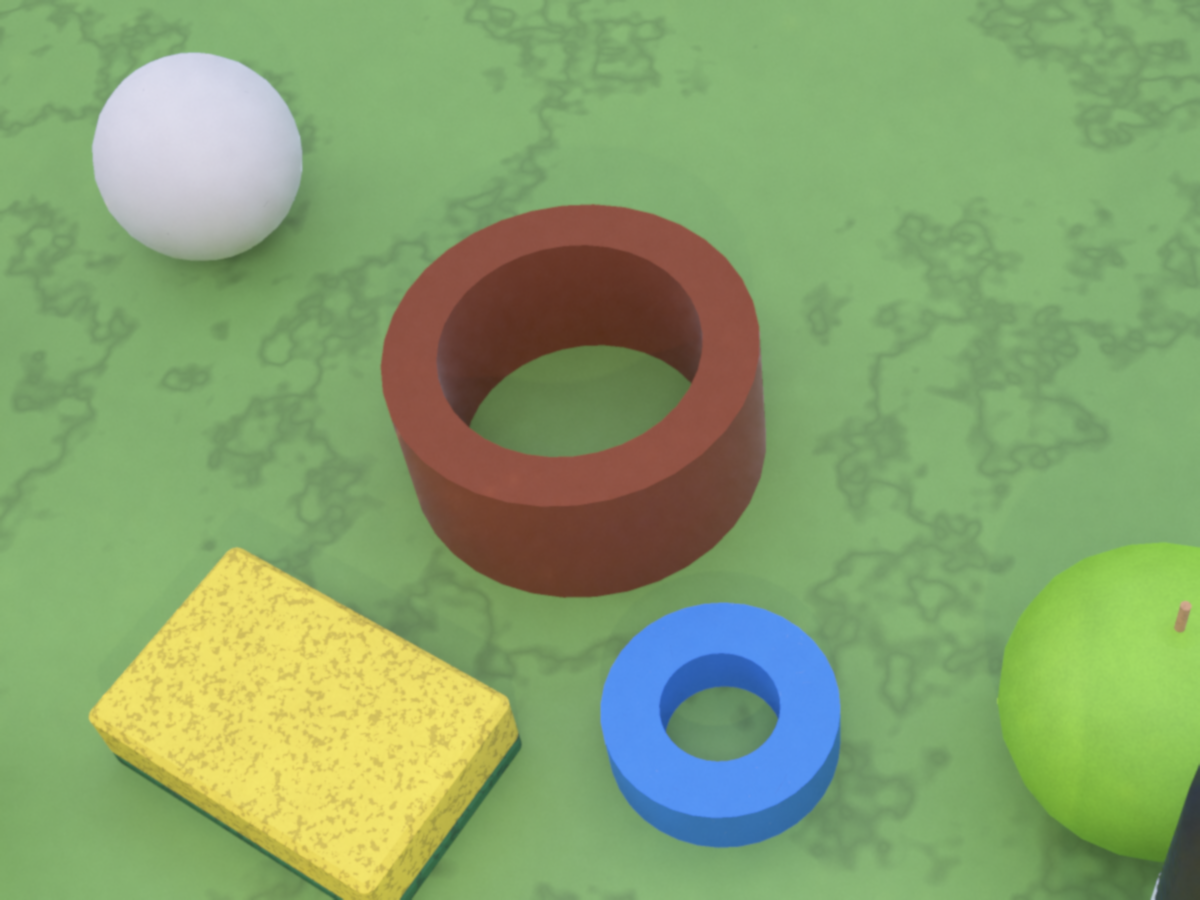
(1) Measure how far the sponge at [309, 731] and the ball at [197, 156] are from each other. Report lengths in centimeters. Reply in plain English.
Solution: The distance from the sponge at [309, 731] to the ball at [197, 156] is 19 cm.
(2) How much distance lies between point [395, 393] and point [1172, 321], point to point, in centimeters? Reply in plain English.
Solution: Between point [395, 393] and point [1172, 321], the distance is 24 cm.
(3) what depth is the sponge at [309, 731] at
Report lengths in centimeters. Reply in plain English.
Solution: As far as I can tell, the sponge at [309, 731] is 50 cm from the camera.
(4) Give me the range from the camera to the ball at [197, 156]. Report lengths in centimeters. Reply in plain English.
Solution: Seen from the camera, the ball at [197, 156] lies at a depth of 59 cm.
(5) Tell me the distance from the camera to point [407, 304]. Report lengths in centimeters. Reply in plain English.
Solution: Relative to the camera, point [407, 304] sits at a depth of 56 cm.
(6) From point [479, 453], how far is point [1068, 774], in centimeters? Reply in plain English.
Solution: Going straight from point [479, 453] to point [1068, 774] covers 18 cm.
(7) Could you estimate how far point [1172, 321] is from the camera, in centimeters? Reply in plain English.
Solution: The range from the camera to point [1172, 321] is 58 cm.
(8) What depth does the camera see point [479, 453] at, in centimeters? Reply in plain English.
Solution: The distance from the camera to point [479, 453] comes out to 52 cm.
